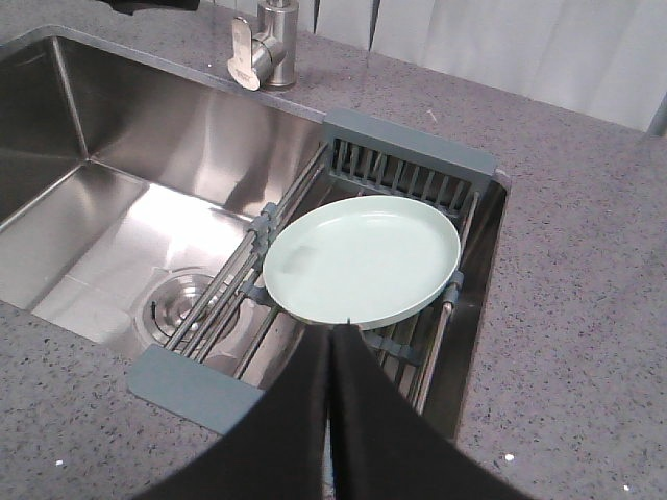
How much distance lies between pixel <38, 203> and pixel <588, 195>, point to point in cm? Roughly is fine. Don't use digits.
Sixty-five centimetres
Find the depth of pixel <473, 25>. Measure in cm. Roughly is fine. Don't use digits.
Sixty-four centimetres
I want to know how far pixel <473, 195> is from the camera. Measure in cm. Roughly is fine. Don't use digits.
Fifty-six centimetres
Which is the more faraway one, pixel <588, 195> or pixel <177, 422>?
Pixel <588, 195>
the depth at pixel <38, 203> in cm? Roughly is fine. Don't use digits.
Sixty-seven centimetres
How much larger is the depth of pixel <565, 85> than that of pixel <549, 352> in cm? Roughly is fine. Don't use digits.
Twenty-six centimetres
